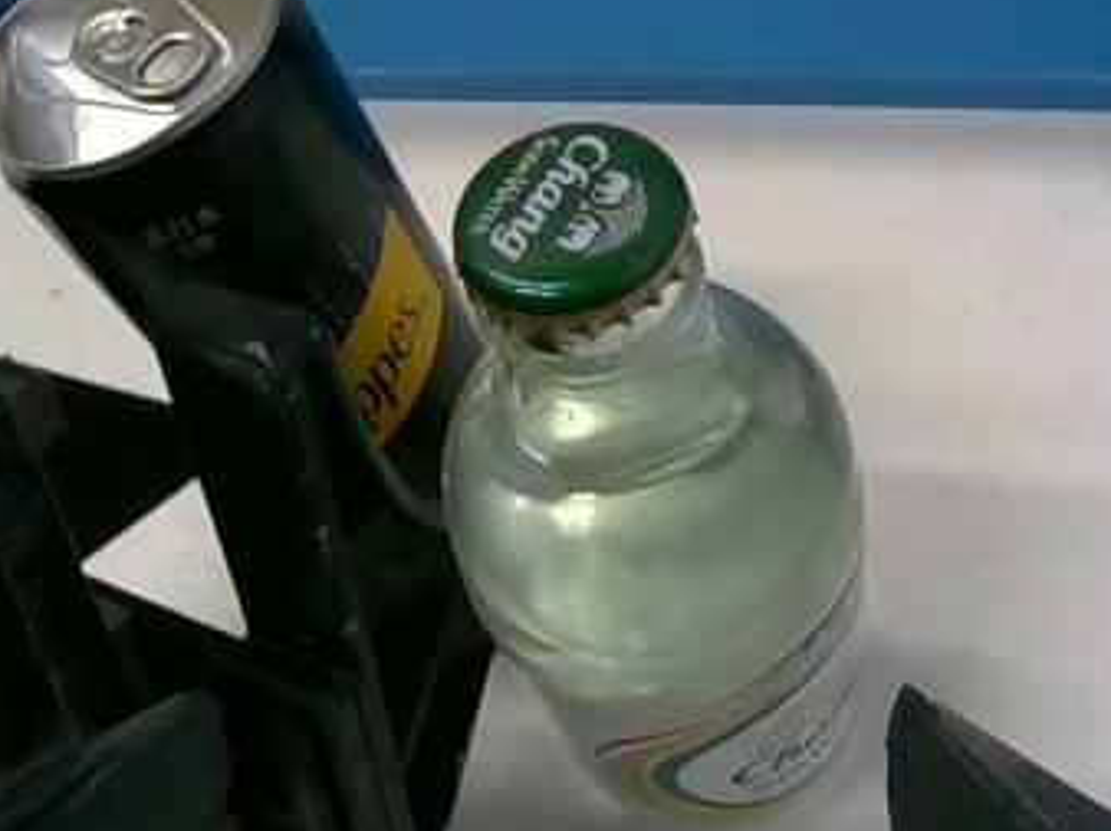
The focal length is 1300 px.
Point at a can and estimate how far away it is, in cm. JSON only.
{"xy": [169, 110], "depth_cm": 19.1}
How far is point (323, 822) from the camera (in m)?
0.196
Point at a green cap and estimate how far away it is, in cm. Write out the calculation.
Pixel: (573, 224)
Endpoints: (455, 224), (691, 224)
Span in pixels = 691 - 455 = 236 px
Real span: about 2.6 cm
Distance = focal length * real span / span in pixels = 1300 * 2.6 / 236 = 14.3 cm
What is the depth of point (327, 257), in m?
0.210
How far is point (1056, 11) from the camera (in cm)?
35.1
